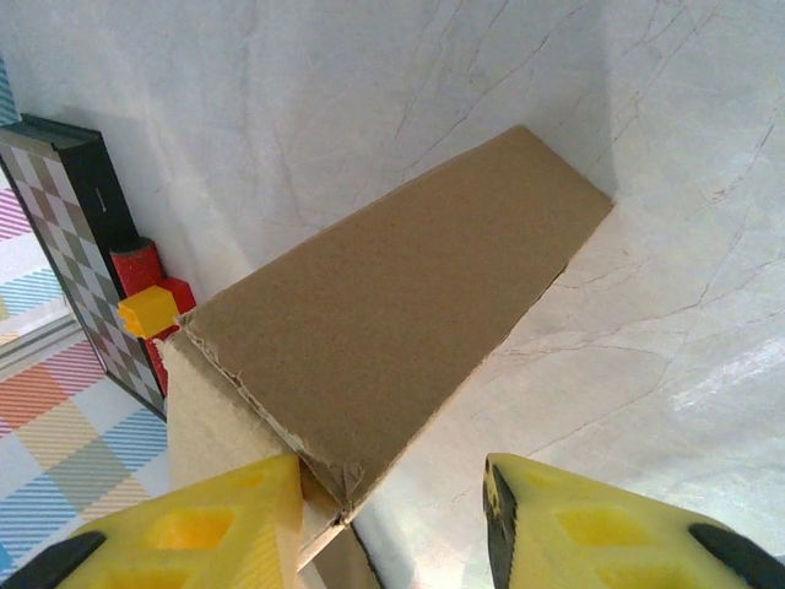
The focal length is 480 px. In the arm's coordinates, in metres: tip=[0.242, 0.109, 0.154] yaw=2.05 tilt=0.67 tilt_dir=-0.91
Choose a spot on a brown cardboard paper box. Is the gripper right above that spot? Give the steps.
Brown cardboard paper box: pixel (331, 355)
Going straight down, the gripper lands at: (394, 478)
Offset right in the picture ≈ -0.023 m
Offset up in the picture ≈ 0.015 m
Picture right, in the arm's axes = (cos(yaw), sin(yaw)) = (cos(2.05), sin(2.05)) = (-0.461, 0.887)
Picture up, in the arm's axes = (-sin(yaw), cos(yaw)) = (-0.887, -0.461)
Move = offset right * picture right + offset up * picture up = -0.023 * (-0.461, 0.887) + 0.015 * (-0.887, -0.461) = (-0.003, -0.027) m
Goal = tip + move = (0.242, 0.109) + (-0.003, -0.027) = (0.239, 0.082) m
Length of the move = sqrt((-0.003)^2 + (-0.027)^2) = 0.027 m
Lined up (within 0.02 m)? 0.027 >= 0.02, so no
